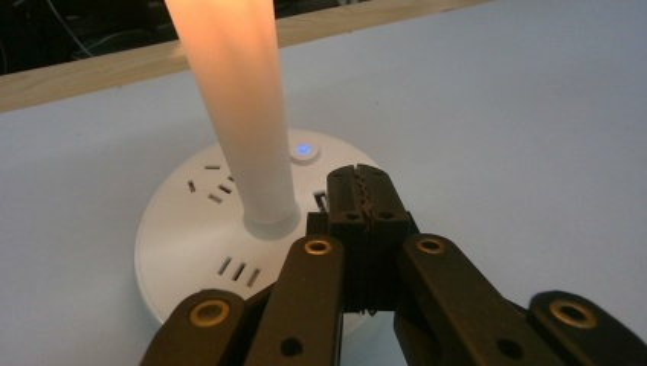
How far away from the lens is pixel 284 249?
13.5 cm

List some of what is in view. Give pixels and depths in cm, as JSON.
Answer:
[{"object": "small blue-lit button", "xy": [304, 151], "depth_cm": 16.7}]

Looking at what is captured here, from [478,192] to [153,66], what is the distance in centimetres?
28.9

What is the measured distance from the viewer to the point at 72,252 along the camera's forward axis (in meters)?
0.17

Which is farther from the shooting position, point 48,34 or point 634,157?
point 48,34

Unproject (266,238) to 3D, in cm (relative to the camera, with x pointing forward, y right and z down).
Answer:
(13.7, -2.4, 2.3)

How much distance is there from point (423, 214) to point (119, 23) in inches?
69.17

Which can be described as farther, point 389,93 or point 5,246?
point 389,93

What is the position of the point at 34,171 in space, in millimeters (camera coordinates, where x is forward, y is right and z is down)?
(204, -179, -7)

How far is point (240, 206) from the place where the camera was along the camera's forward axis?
0.483 feet

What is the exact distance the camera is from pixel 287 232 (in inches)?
5.43

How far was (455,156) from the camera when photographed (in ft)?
0.68

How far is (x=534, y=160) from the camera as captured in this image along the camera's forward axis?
205 millimetres

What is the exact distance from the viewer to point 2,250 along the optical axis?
0.555 feet

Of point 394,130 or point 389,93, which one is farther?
point 389,93

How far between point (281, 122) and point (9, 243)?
6.88 inches

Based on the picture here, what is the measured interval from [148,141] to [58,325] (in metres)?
0.12

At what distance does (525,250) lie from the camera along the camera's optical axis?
0.547ft
